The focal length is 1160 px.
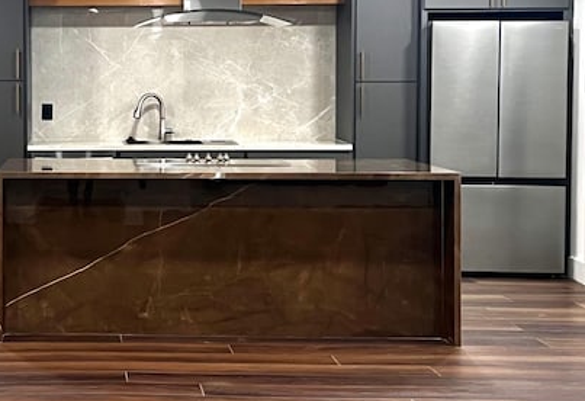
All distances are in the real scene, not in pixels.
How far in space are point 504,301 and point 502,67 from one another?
4.94 ft

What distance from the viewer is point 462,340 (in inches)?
210

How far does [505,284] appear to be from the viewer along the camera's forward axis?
7006 millimetres

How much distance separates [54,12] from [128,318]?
9.99ft

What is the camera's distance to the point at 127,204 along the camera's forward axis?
5.19m

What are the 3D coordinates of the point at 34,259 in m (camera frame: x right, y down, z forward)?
(-1.17, 0.27, 5.18)

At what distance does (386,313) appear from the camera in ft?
17.4

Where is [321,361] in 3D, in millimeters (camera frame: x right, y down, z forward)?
(120, 671, 4868)

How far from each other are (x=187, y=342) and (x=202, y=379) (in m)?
0.70

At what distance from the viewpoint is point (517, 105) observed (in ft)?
23.3

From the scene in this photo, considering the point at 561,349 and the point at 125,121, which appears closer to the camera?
the point at 561,349

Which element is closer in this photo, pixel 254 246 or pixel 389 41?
pixel 254 246

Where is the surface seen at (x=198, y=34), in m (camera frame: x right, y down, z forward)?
(-0.63, -1.11, 7.71)

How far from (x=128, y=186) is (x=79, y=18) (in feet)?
9.04

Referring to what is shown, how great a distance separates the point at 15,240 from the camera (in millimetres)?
5164

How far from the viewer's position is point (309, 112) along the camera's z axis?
7755 mm

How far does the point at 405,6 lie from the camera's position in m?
7.20

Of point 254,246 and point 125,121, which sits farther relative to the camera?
point 125,121

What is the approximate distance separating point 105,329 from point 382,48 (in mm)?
2861

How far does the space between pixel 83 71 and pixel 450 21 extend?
7.96ft

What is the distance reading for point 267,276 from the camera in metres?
5.27
